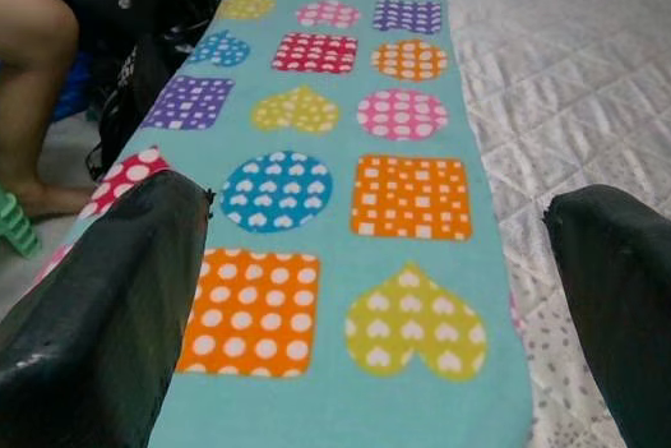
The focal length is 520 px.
Q1. Would denying that the yellow-green heart is to the left of the orange square be a mistake?
A1. no

Q2. Suppose a caption reads 'the orange square appears on the right side of the yellow-green heart'. Is the caption correct?
A2. no

